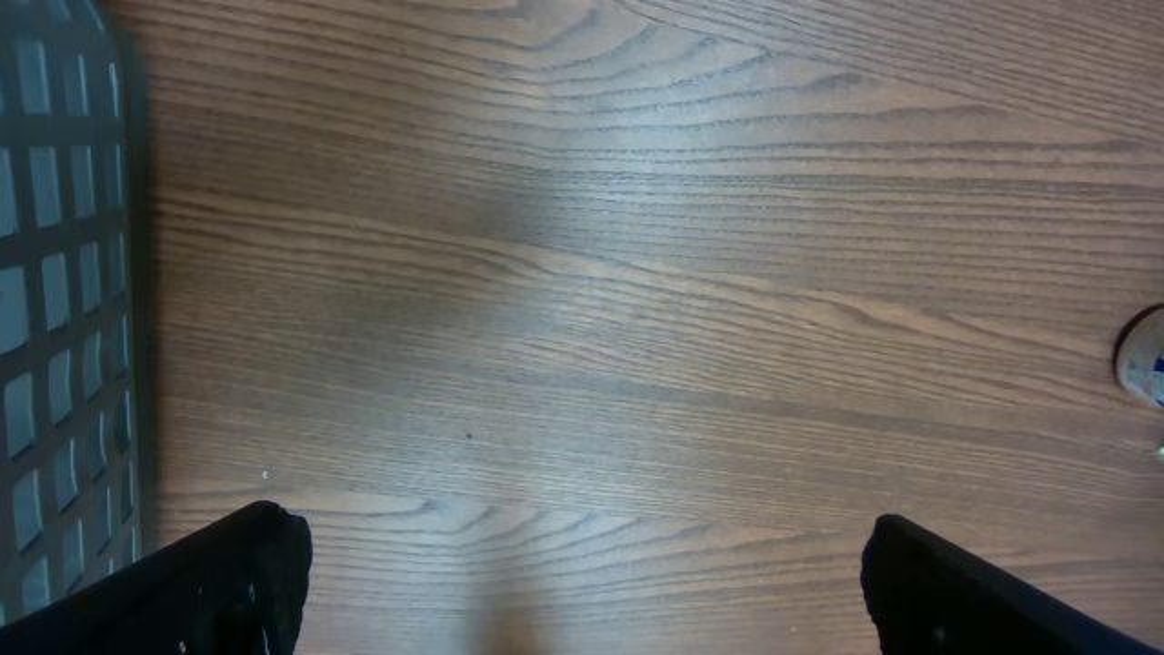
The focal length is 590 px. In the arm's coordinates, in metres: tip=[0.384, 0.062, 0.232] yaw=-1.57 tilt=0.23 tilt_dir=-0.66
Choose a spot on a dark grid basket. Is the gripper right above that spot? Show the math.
Dark grid basket: pixel (75, 257)
Where the gripper would land: (519, 273)
Gap right in the image ≈ -0.166 m
Gap up in the image ≈ 0.024 m
Image right, in the arm's axes = (cos(yaw), sin(yaw)) = (cos(-1.57), sin(-1.57)) = (0.001, -1.000)
Image up, in the arm's axes = (-sin(yaw), cos(yaw)) = (1.000, 0.001)
Move = gap right × image right + gap up × image up = -0.166 × (0.001, -1.000) + 0.024 × (1.000, 0.001) = (0.024, 0.166) m
Target = tip + move = (0.384, 0.062) + (0.024, 0.166) = (0.408, 0.228) m
Length of the move = √(0.024² + 0.166²) = 0.168 m
Lined up (within 0.02 m)? 0.168 ≥ 0.02, so no
